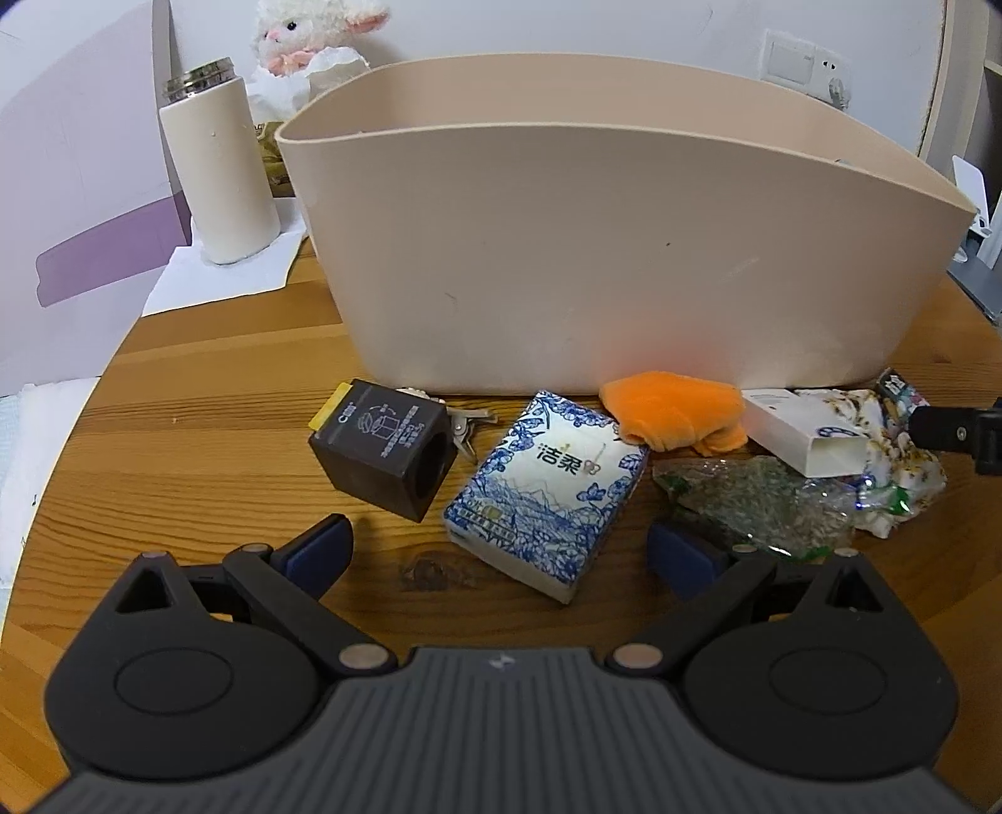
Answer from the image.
**Suppose the white plush lamb is pushed on its right side, camera view. Does it slide toward the blue-and-white tissue pack?
Options: yes | no**
no

**Claim one: the white plush lamb sits left of the blue-and-white tissue pack. Claim two: the white plush lamb sits right of the blue-and-white tissue pack. Which claim is false, the second claim or the first claim?
Options: the second claim | the first claim**
the second claim

**If a background remover erased everything farther away than the nearer of the white flask and the white plush lamb, would the white flask be erased?
Options: no | yes**
no

